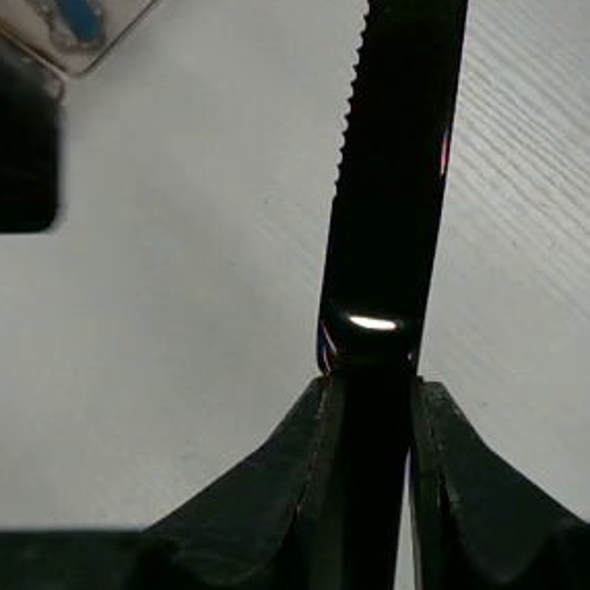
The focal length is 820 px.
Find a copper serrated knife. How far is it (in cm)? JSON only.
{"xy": [409, 64], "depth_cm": 14.1}
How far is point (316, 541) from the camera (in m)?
0.09
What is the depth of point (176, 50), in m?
0.32
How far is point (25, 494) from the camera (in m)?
0.30
